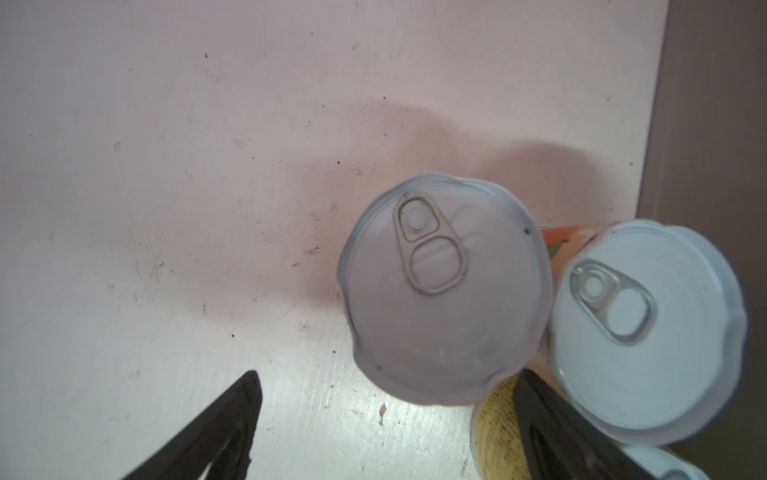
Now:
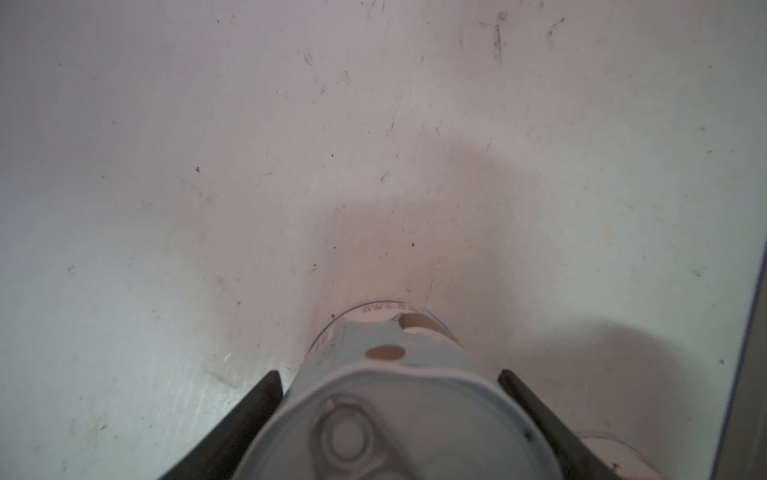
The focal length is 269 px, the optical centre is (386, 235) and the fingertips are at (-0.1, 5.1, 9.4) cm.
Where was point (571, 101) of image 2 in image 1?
out of view
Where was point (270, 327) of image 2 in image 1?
[280, 173]
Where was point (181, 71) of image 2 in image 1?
out of view
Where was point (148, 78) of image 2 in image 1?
out of view
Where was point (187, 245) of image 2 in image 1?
[205, 116]
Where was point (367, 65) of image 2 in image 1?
out of view
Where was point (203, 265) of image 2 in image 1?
[221, 131]
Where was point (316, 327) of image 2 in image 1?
[318, 170]
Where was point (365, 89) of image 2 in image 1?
out of view
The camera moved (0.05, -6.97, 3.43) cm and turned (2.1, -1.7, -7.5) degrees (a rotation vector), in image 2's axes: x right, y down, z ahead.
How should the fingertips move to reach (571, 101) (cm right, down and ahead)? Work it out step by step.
Match in image 1: out of view, so can't triangulate
Depth ≈ 12.5 cm
Right of the camera ≈ 8.6 cm
Down from the camera ≈ -5.9 cm
From the fingertips = (right, down, depth) − fingertips = (8.6, -5.9, 12.5) − (-0.1, 5.1, 9.4) = (8.7, -11.0, 3.1) cm
If I closed now, would that point be between the fingertips? no
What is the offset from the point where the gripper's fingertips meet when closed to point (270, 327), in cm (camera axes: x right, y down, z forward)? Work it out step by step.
Match in image 1: (280, 173)
Lens distortion: small
With the camera's turn undone = (280, 173) rotated by (-2.1, 1.7, 7.5) degrees = (298, 171)
Parallax in y = 171 − 327 = -156 px
Pixels from centre = 171 − 235 = -64 px
Depth = (focal length × move down − pixels from centre × move ahead) / parallax = (269 × (-6.97) − (-64) × 3.43) / (-156) = (-1874.93 − (-219.52)) / (-156) = -1655.41 / (-156) = 10.6 cm
Right of the camera ≈ -4.6 cm
Down from the camera ≈ 3.4 cm
From the fingertips = (right, down, depth) − fingertips = (-4.6, 3.4, 10.6) − (-0.1, 5.1, 9.4) = (-4.5, -1.7, 1.2) cm
If I closed now, would that point be between the fingertips? no
